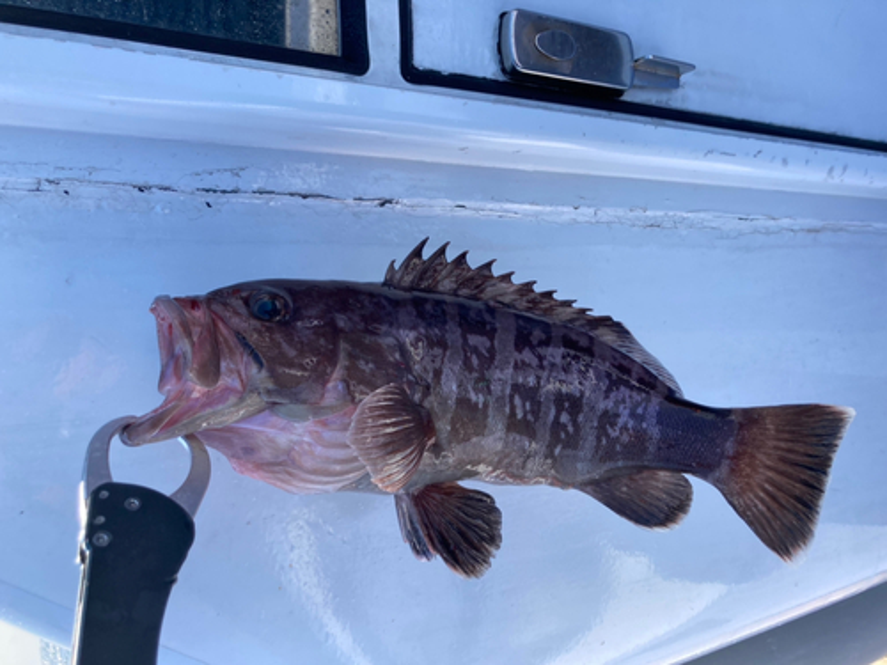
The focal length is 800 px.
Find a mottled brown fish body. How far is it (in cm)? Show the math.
Position in the image: (470, 408)
Edges: (162, 355), (827, 467)
Size in pixels = √((827 - 162)² + (467 - 355)²) = 674 px
Physical size ≈ 39.0 cm
Depth = focal length × physical size / size in pixels = 800 × 39.0 / 674 = 46.3 cm
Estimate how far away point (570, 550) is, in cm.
62.6
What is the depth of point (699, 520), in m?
0.672
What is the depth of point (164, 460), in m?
0.506
